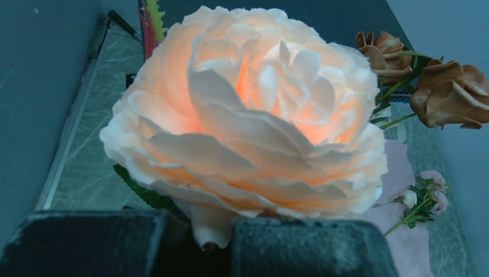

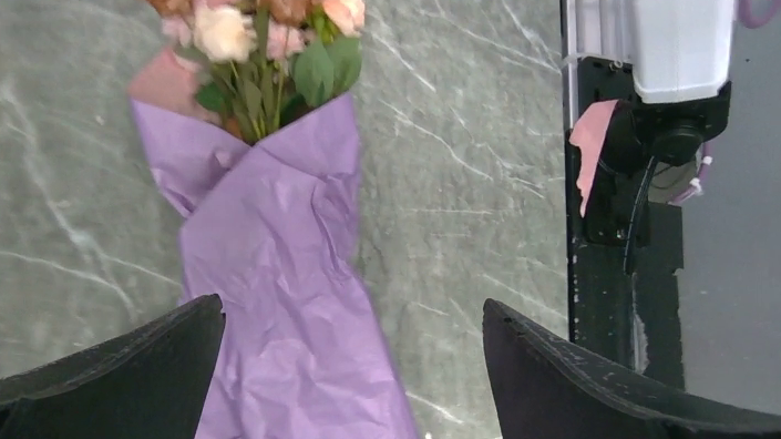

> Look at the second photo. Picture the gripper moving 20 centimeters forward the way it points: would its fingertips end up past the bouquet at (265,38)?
no
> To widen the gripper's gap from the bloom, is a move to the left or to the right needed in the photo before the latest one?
left
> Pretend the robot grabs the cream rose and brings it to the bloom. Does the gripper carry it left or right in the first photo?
right
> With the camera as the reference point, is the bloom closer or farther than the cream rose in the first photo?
farther
